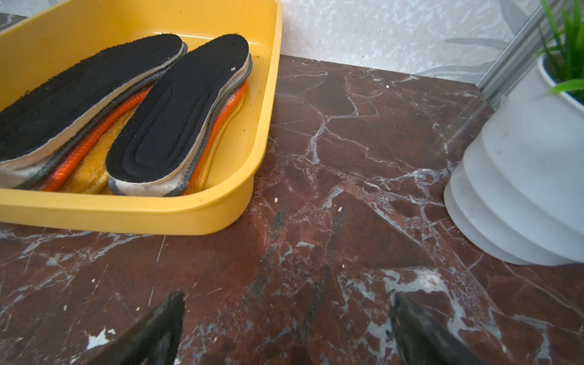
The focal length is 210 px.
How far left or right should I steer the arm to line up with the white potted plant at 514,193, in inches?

right by 6.1

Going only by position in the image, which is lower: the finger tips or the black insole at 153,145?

the finger tips

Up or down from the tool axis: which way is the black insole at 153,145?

up

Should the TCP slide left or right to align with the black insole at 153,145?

left

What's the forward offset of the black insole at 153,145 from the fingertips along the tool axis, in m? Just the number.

0.104

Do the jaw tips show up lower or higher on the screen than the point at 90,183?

lower

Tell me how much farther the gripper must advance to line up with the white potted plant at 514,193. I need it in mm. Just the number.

61

